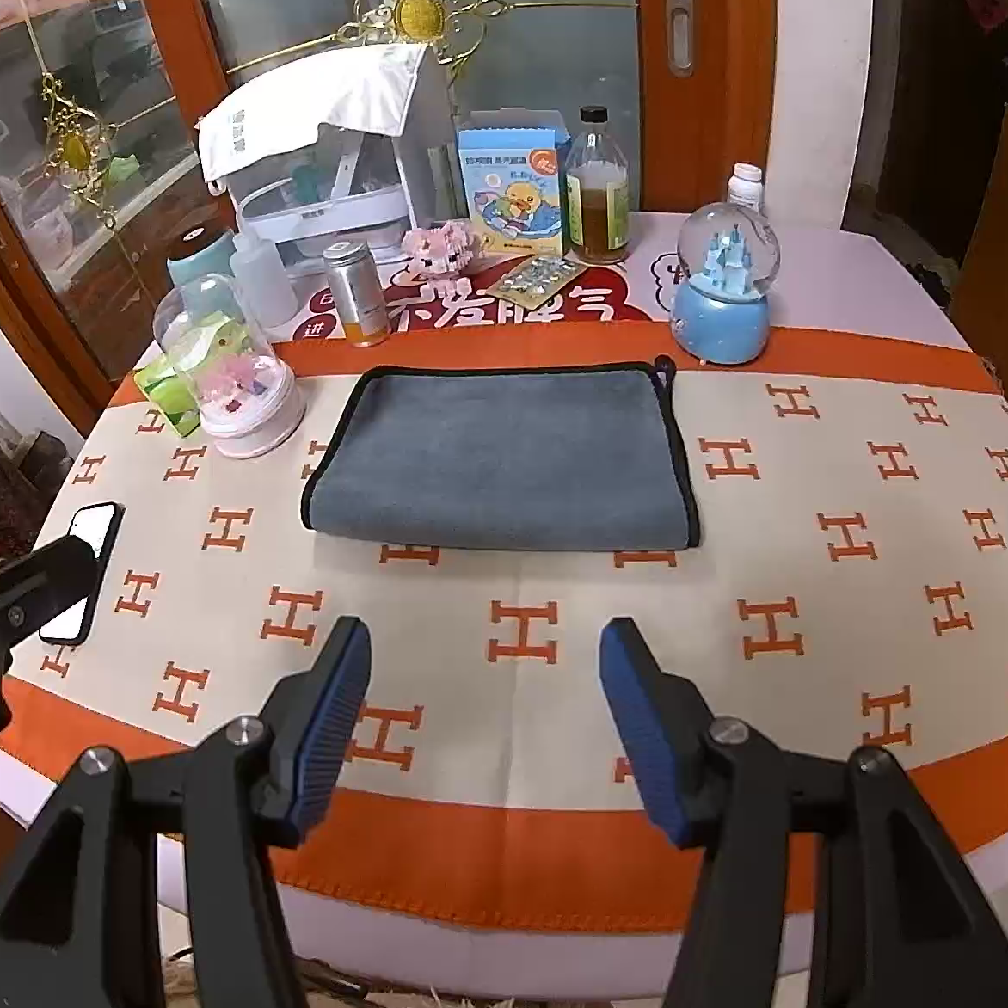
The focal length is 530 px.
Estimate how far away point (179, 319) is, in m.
0.374
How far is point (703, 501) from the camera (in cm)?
38.5
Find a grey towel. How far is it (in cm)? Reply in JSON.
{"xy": [503, 459], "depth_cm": 42.2}
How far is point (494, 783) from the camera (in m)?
0.286
